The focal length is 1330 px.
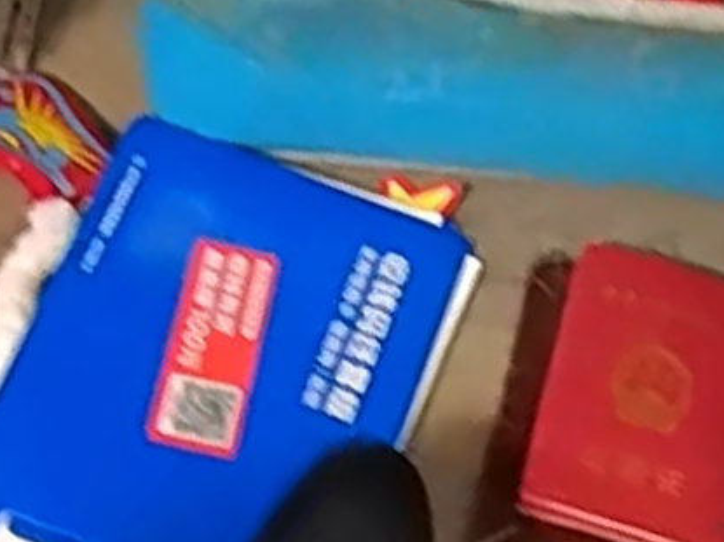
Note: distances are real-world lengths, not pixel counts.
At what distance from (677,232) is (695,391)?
87 mm

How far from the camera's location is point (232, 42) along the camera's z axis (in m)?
0.575

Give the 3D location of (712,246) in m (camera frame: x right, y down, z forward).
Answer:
(0.169, -0.012, 0.650)

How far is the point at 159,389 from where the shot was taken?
0.599m

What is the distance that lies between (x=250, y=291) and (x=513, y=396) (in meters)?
0.132

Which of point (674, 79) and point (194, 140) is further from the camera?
point (194, 140)

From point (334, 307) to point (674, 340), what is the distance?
156mm

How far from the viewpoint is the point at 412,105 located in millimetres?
582

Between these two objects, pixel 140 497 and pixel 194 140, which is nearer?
pixel 140 497

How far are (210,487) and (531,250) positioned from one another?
19.2cm

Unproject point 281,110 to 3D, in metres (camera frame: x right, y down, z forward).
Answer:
(-0.038, -0.075, 0.622)

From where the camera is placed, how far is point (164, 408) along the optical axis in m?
0.596

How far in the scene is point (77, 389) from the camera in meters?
0.595

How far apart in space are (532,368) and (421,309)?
59mm

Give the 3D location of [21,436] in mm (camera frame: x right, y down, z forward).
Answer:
(-149, 72, 581)

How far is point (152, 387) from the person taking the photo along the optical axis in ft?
1.975

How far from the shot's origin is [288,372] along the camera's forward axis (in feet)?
2.005

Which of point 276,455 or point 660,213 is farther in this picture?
point 660,213

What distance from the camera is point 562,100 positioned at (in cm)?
58.5

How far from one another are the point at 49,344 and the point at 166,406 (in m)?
0.061

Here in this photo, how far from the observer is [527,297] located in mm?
638
